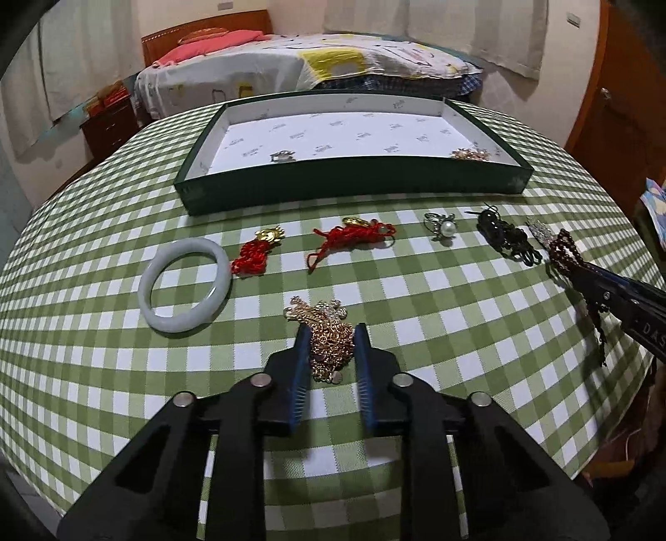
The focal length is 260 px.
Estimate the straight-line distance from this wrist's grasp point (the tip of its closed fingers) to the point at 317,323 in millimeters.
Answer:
10

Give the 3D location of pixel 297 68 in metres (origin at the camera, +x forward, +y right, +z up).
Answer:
(0.442, -0.081, 0.448)

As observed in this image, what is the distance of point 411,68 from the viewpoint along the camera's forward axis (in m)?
0.69

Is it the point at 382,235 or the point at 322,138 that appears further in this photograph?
the point at 322,138

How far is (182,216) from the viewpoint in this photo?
0.19m

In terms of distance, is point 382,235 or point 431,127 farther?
point 431,127

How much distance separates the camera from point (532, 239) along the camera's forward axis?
17.7cm

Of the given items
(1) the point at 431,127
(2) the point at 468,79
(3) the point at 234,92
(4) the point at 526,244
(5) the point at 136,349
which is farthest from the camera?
(2) the point at 468,79

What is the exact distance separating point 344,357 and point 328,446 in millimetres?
46

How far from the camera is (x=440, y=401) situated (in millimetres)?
66

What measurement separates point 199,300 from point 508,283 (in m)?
0.21

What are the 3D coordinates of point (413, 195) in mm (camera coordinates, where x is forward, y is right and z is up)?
(202, 67, 61)

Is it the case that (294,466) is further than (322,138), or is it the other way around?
(322,138)

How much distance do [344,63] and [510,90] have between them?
4.498ft

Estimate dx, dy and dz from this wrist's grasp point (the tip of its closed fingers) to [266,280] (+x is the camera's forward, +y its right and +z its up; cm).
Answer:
(2.0, -4.0, 2.8)

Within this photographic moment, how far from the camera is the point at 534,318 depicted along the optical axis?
0.435ft

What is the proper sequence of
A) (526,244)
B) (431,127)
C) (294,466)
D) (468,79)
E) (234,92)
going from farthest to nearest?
1. (468,79)
2. (234,92)
3. (431,127)
4. (526,244)
5. (294,466)

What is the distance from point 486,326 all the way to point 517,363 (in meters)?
0.03

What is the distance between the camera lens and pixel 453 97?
3.515ft

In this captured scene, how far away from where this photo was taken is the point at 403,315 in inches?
5.42

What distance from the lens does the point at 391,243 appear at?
16.9 cm

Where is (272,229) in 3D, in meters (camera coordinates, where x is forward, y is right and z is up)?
(0.170, -0.042, 0.026)

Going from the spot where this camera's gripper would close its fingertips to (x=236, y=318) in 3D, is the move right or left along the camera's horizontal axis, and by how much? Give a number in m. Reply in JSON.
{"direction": "left", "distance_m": 0.054}

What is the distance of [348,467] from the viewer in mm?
90

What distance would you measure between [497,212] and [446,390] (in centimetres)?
16.6

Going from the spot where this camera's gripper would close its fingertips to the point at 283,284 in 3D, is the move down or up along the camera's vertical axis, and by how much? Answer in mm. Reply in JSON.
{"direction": "up", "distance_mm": 26}

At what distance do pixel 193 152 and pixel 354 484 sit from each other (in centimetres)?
26.7
